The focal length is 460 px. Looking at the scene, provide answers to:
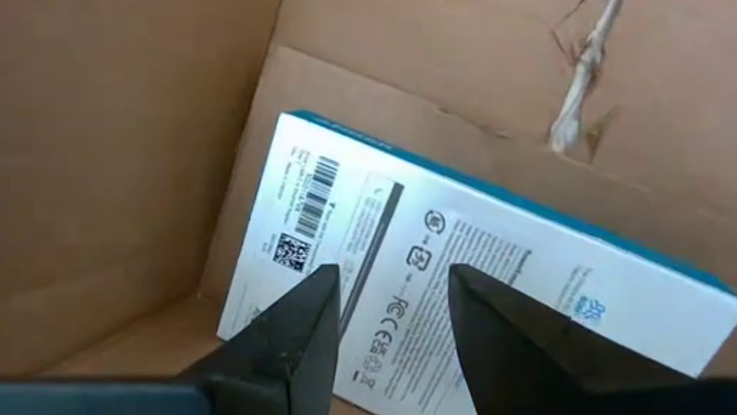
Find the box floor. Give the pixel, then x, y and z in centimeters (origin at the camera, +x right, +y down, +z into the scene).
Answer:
(325, 92), at (-1.4, -3.8, 15.3)

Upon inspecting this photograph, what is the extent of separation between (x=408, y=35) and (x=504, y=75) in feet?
0.107

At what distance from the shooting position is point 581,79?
141 millimetres

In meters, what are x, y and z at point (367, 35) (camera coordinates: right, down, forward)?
(-0.001, -0.056, 0.149)

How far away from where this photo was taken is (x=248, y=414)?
40 millimetres

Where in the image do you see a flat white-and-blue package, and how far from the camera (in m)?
(541,275), 0.129 m

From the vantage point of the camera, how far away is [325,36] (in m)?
0.151

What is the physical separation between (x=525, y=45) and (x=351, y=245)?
8.1 centimetres

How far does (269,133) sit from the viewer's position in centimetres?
15.9

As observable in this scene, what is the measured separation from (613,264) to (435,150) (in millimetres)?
60

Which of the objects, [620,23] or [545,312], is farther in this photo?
[620,23]

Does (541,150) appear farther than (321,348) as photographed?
Yes

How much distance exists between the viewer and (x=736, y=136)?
0.136 m

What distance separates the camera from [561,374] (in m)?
0.061

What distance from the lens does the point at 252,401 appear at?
0.137ft

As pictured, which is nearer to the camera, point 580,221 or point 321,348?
point 321,348

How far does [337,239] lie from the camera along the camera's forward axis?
139 millimetres

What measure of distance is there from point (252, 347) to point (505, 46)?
11.9cm

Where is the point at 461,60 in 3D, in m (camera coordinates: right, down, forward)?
(0.029, -0.046, 0.145)
